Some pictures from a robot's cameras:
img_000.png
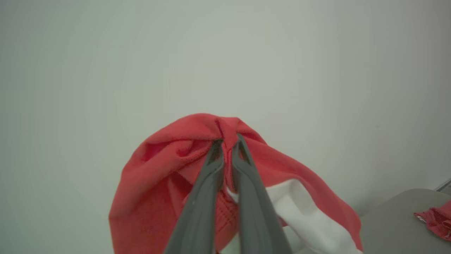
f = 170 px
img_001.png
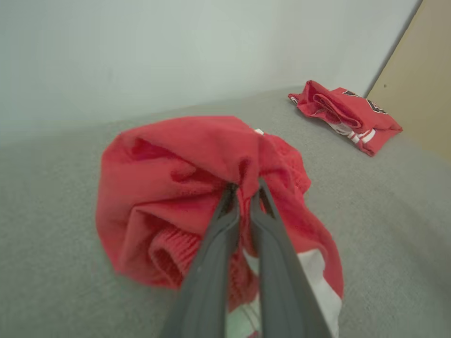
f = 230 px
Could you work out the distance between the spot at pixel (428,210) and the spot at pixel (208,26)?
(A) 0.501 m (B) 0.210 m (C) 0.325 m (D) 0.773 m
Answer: A
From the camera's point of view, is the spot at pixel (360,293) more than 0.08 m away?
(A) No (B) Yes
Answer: B
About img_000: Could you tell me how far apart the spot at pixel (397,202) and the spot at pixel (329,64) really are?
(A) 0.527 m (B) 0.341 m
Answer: A
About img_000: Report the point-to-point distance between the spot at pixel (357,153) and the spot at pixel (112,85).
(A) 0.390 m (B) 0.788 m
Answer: B
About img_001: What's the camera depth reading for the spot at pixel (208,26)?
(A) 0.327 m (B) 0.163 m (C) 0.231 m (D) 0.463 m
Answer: D
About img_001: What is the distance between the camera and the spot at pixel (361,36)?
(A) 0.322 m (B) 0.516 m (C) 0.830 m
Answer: C
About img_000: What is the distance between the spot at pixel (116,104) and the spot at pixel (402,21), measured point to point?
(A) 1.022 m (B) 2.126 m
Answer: A
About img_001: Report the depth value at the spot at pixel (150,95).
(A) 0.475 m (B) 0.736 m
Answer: A
